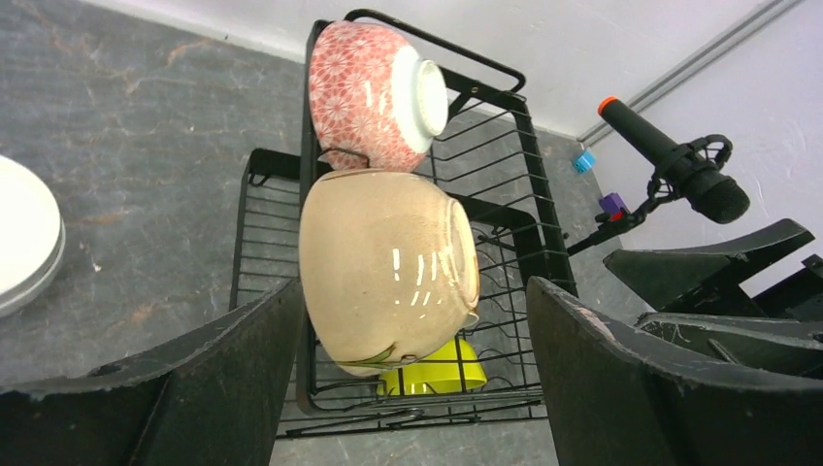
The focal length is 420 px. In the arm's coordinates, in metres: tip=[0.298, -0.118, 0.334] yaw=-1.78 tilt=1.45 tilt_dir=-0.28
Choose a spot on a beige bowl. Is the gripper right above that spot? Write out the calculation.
Beige bowl: at (389, 277)
Where the gripper would land: (354, 328)
Gap right in the image ≈ 0.007 m
Gap up in the image ≈ 0.019 m
Image right, in the arm's axes = (cos(yaw), sin(yaw)) = (cos(-1.78), sin(-1.78)) = (-0.208, -0.978)
Image up, in the arm's axes = (-sin(yaw), cos(yaw)) = (0.978, -0.208)
Move = gap right × image right + gap up × image up = 0.007 × (-0.208, -0.978) + 0.019 × (0.978, -0.208) = (0.017, -0.011) m
Target = tip + move = (0.298, -0.118) + (0.017, -0.011) = (0.315, -0.129) m
Length of the move = √(0.017² + (-0.011)²) = 0.02025 m
Lined up (within 0.02 m)? 0.02025 ≥ 0.02, so no
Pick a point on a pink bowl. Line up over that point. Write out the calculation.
Pink bowl: at (378, 99)
Where the gripper would land: (354, 328)
Gap right in the image ≈ 0.000 m
Gap up in the image ≈ 0.136 m
Image right, in the arm's axes = (cos(yaw), sin(yaw)) = (cos(-1.78), sin(-1.78)) = (-0.208, -0.978)
Image up, in the arm's axes = (-sin(yaw), cos(yaw)) = (0.978, -0.208)
Move = gap right × image right + gap up × image up = 0.000 × (-0.208, -0.978) + 0.136 × (0.978, -0.208) = (0.133, -0.028) m
Target = tip + move = (0.298, -0.118) + (0.133, -0.028) = (0.431, -0.146) m
Length of the move = √(0.133² + (-0.028)²) = 0.136 m
Lined up before the move (within 0.02 m)? 0.136 ≥ 0.02, so no
